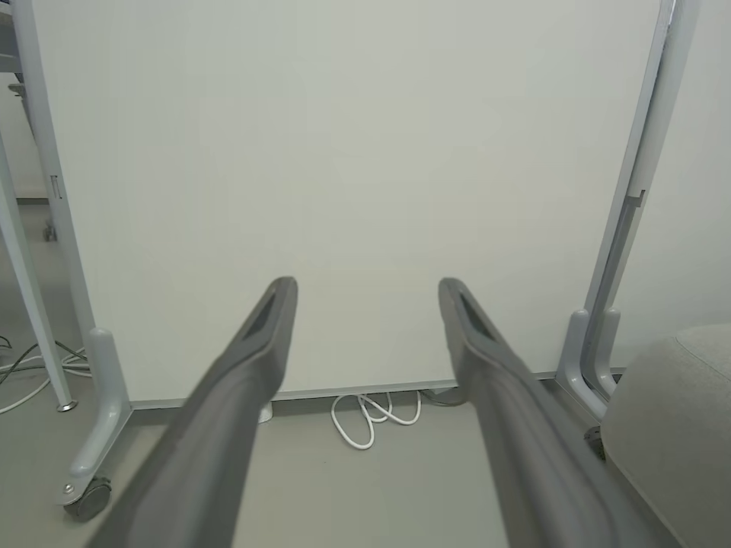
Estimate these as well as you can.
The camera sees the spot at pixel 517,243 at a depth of 0.710 meters.
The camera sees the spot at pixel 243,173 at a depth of 0.599 meters.
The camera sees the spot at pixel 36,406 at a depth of 0.825 meters.
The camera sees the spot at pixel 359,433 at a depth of 0.780 meters.
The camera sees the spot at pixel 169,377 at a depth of 0.731 meters.
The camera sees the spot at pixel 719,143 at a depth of 0.671 meters.
